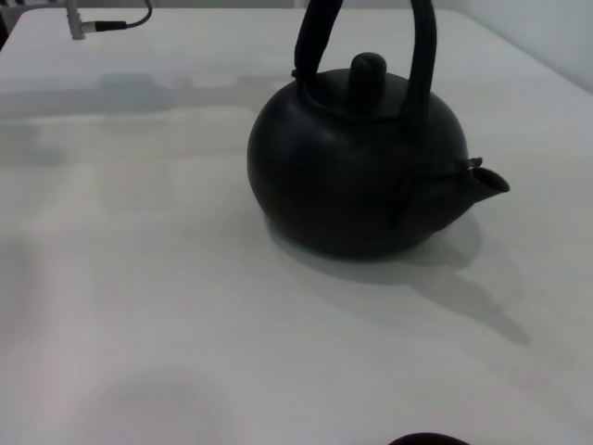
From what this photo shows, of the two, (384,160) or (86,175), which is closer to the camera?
(384,160)

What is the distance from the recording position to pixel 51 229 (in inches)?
13.70

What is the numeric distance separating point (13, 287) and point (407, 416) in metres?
0.215

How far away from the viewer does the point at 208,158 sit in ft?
1.408

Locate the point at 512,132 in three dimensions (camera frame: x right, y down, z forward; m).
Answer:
(0.181, -0.079, 0.487)

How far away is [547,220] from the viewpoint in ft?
1.243

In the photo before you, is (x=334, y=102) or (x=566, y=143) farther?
(x=566, y=143)

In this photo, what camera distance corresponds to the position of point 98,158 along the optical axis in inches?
16.62

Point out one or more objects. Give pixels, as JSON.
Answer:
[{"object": "black cable", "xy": [112, 26]}]

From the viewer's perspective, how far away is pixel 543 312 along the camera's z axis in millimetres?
306

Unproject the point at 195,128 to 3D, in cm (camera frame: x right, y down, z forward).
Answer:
(-9.0, -8.0, 46.9)

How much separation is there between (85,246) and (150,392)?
12.1cm

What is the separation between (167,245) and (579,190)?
29.4 centimetres

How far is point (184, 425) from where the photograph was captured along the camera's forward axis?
24.0 centimetres

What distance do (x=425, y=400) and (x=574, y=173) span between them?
26.1 cm

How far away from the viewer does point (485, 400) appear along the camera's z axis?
0.258m

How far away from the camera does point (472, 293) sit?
12.46 inches

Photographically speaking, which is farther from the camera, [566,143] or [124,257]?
[566,143]
